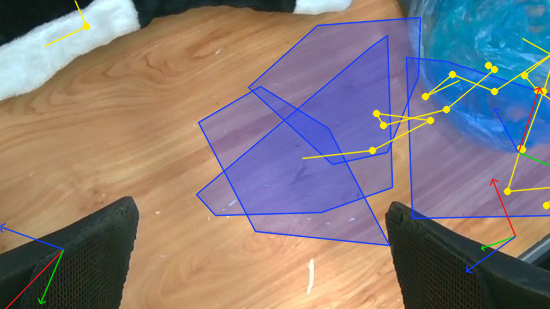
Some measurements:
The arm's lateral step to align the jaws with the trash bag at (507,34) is 261 millimeters to the right.
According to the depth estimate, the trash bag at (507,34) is 448 millimeters from the camera.
